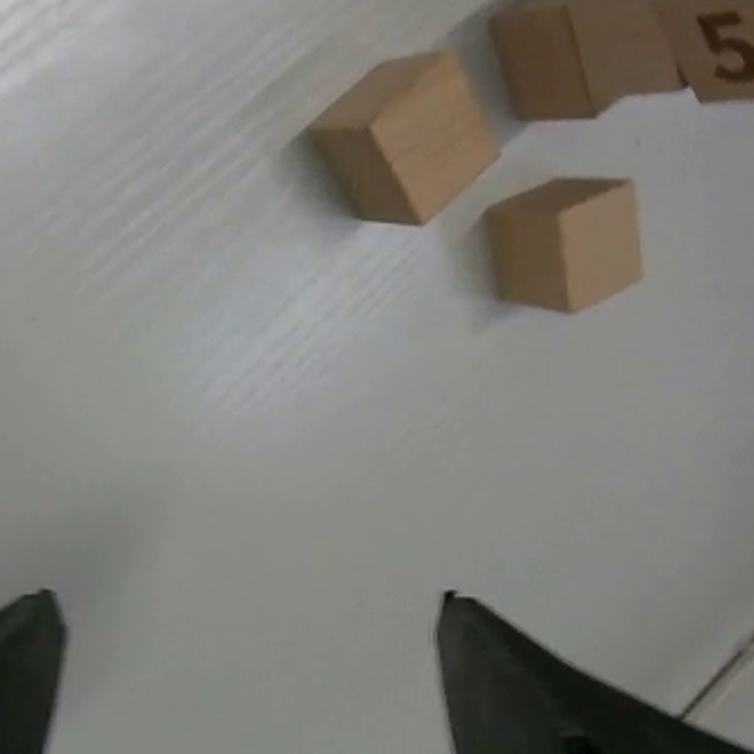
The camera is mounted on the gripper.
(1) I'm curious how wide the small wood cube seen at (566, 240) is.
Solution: 4.1 centimetres
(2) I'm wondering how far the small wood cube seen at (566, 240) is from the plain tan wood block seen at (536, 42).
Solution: 5.2 centimetres
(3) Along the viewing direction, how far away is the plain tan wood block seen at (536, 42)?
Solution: 23.4 centimetres
